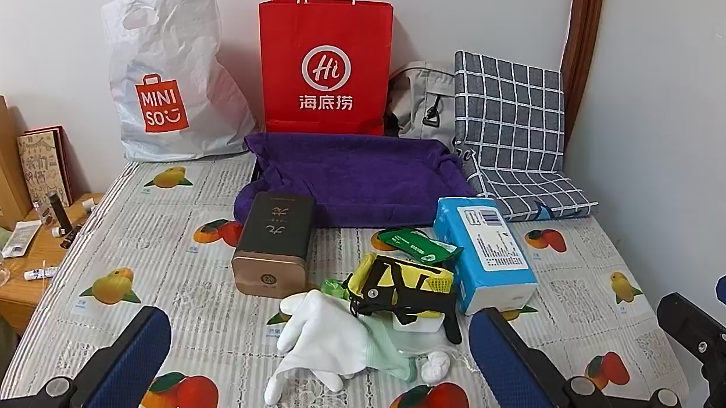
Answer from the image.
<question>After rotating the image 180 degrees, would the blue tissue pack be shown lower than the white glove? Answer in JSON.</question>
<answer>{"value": "yes"}</answer>
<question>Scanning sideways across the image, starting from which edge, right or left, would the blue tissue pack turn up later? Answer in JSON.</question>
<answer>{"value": "left"}</answer>
